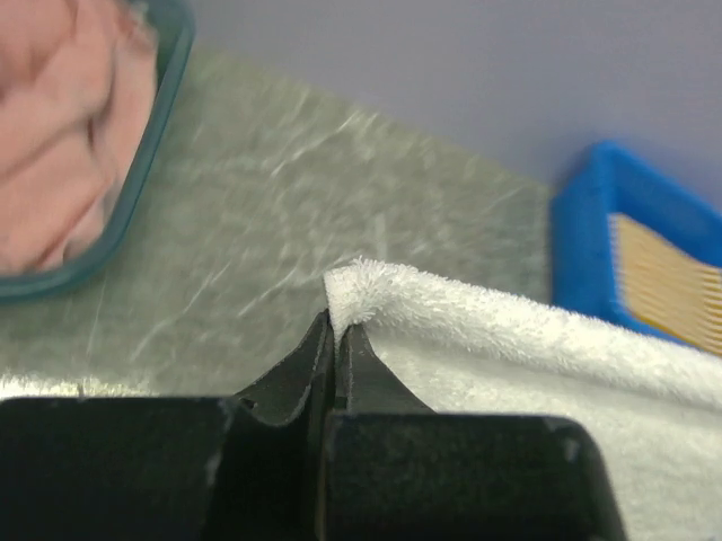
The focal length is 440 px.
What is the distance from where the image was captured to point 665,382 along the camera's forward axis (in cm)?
14.7

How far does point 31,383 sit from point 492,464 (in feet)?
1.384

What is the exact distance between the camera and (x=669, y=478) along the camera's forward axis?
16.6 centimetres

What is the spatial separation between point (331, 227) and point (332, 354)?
42.6 centimetres

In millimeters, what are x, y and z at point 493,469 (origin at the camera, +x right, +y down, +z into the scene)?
(9, 14, 31)

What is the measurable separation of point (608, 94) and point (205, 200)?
53.7 centimetres

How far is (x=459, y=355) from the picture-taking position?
143 mm

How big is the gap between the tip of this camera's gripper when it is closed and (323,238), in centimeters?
37.4

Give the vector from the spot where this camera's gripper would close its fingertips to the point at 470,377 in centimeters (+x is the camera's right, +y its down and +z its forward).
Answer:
(4.3, 1.7, -0.2)

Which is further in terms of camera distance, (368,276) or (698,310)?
(698,310)

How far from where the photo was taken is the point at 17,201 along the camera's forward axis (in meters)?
0.336

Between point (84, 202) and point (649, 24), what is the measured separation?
0.614 m

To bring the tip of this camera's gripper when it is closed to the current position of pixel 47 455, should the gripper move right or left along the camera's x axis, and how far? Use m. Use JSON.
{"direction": "left", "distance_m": 0.017}

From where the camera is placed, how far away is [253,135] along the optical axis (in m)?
0.529

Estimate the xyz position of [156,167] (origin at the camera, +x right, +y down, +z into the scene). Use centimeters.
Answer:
(-21.3, -11.1, 46.0)

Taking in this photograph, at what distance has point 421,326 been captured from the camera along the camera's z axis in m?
0.140

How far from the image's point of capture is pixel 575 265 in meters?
0.610

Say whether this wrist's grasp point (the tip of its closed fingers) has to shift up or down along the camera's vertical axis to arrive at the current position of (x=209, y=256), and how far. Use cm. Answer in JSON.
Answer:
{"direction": "up", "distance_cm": 3.5}

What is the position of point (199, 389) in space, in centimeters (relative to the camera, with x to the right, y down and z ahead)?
(-14.5, 10.5, 39.8)

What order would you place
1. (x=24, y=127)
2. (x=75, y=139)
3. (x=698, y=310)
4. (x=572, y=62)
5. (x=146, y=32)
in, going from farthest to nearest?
(x=698, y=310) > (x=572, y=62) > (x=146, y=32) > (x=75, y=139) > (x=24, y=127)

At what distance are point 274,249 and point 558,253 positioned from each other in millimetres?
432

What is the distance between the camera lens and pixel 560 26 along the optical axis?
504mm

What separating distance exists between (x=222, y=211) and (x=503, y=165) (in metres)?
0.471

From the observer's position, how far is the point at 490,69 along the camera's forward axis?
560 mm

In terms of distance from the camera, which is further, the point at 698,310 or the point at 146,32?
the point at 698,310

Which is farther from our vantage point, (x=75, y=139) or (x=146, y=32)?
(x=146, y=32)

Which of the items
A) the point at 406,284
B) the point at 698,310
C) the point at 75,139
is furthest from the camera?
the point at 698,310
